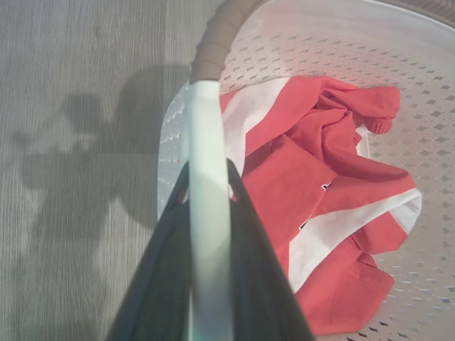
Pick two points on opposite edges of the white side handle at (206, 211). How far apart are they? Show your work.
True span ≈ 1.0 cm
Edge pixels: (189, 211), (229, 211)
Apparent span = 229 − 189 = 40 px
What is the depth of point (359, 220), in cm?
18.6
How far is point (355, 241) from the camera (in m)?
0.224
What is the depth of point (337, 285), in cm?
21.8
